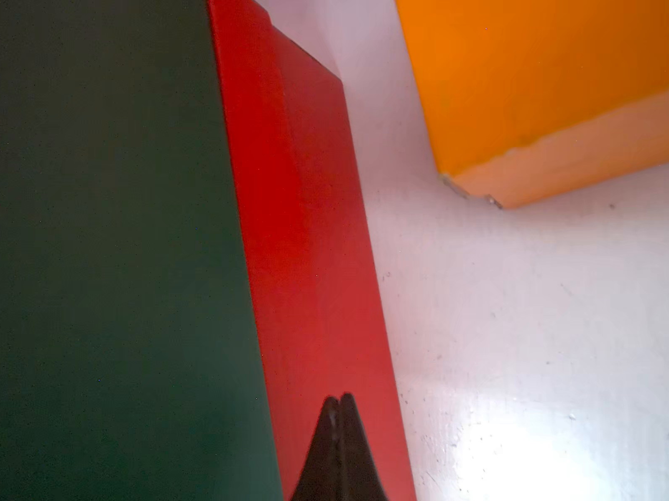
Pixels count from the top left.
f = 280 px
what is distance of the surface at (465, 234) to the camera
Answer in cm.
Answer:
About 17.6 cm
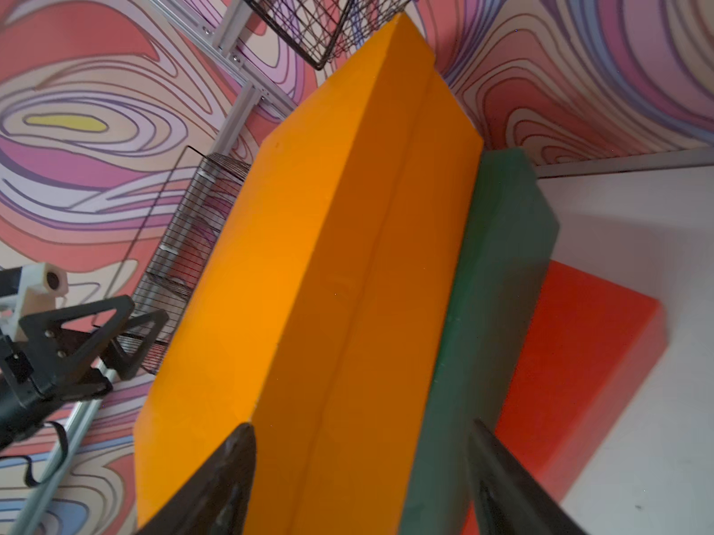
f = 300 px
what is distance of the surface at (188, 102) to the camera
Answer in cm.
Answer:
About 59.0 cm
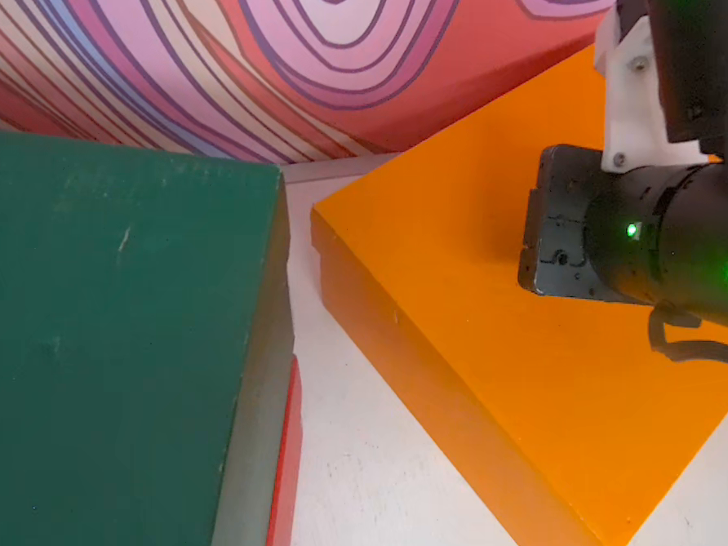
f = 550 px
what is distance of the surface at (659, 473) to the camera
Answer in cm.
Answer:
About 27.2 cm
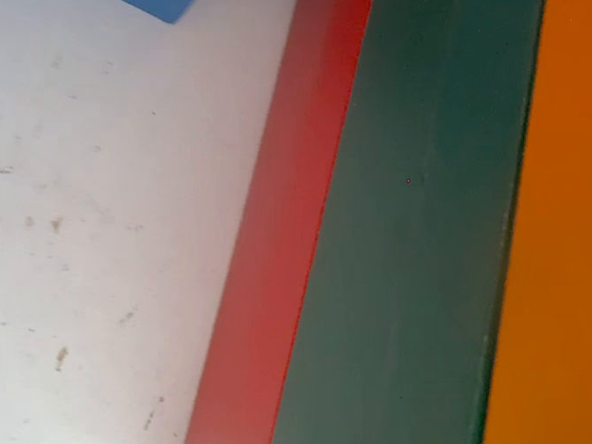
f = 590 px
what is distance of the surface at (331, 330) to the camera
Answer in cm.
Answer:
About 21.9 cm
